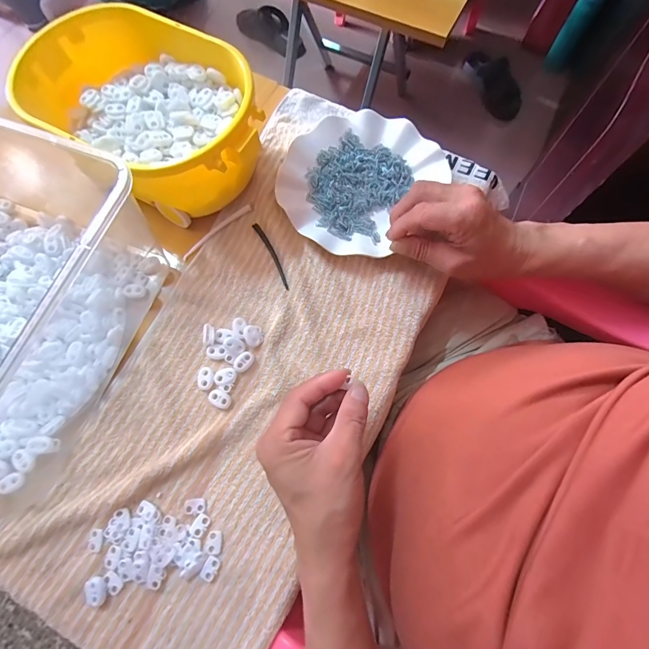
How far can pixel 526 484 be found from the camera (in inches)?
8.97

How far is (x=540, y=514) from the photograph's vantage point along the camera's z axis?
21.3cm

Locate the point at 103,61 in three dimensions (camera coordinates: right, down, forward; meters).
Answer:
(-0.242, -0.288, 0.390)

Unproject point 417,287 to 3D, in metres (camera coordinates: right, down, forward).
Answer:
(0.098, -0.040, 0.377)

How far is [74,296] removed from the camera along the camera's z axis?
35.9 centimetres

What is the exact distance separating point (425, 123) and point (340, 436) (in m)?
1.189

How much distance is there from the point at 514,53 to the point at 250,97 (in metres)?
1.307

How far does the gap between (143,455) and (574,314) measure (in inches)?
18.69

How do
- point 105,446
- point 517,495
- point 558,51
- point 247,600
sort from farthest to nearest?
point 558,51
point 105,446
point 247,600
point 517,495

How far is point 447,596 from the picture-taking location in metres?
0.233

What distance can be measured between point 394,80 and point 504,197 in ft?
2.713

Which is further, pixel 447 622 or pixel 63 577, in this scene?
pixel 63 577

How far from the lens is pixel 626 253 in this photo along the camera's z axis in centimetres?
32.3

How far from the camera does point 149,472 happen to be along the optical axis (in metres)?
0.323

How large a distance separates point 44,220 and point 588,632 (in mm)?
550

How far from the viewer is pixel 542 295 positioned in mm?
405

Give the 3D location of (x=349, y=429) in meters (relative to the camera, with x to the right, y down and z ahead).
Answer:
(0.018, 0.075, 0.254)

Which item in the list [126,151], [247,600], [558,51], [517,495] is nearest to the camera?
[517,495]

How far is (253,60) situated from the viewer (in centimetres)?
123.1

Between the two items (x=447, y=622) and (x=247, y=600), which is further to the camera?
(x=247, y=600)

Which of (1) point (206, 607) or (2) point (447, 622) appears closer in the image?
(2) point (447, 622)

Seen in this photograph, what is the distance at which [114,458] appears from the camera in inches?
13.21

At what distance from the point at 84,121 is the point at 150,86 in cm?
8.3
